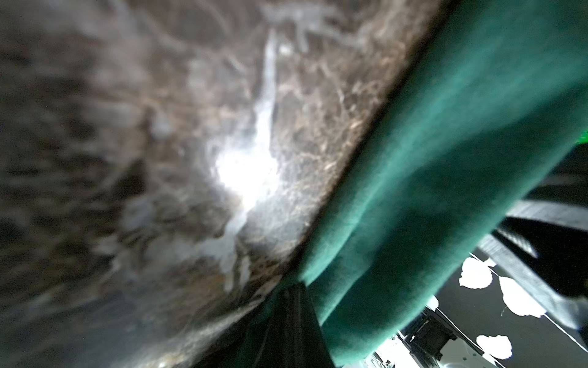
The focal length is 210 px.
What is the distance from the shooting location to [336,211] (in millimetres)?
73

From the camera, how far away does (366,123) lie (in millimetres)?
59

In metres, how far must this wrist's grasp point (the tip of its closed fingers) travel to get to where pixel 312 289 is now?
0.011

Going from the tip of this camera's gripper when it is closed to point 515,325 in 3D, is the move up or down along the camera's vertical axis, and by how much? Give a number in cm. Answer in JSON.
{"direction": "down", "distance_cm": 32.5}

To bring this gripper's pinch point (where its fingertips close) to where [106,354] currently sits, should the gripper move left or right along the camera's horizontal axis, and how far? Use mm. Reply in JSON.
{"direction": "left", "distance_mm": 45}

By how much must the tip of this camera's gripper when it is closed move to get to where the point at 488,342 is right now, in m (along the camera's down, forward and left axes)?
(0.408, 0.520, -0.595)

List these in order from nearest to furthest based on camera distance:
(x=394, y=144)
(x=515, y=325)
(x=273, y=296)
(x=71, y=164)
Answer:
1. (x=71, y=164)
2. (x=394, y=144)
3. (x=273, y=296)
4. (x=515, y=325)

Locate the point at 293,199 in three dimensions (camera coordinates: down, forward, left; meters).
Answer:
(0.006, 0.060, -0.001)

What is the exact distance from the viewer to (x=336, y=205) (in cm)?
7.2

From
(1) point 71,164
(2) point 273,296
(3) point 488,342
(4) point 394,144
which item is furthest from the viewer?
(3) point 488,342

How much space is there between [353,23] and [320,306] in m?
0.104

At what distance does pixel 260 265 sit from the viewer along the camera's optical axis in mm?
70

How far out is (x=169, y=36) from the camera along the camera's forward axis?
0.028 m

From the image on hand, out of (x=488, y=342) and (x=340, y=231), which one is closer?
(x=340, y=231)

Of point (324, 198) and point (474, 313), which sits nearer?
point (324, 198)

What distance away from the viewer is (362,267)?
0.322ft

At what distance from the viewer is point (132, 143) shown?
0.031 metres

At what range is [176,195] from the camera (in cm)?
3.8

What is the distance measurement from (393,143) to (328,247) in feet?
0.141

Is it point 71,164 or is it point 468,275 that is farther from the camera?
point 468,275

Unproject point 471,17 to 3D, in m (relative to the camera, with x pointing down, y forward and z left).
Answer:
(-0.035, 0.048, -0.042)

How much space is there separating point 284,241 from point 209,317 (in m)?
0.035

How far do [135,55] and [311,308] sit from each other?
0.084 metres

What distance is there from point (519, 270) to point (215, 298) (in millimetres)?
123

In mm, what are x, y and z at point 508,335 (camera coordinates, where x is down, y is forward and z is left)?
(412, 578, -616)

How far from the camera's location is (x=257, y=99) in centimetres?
3.8
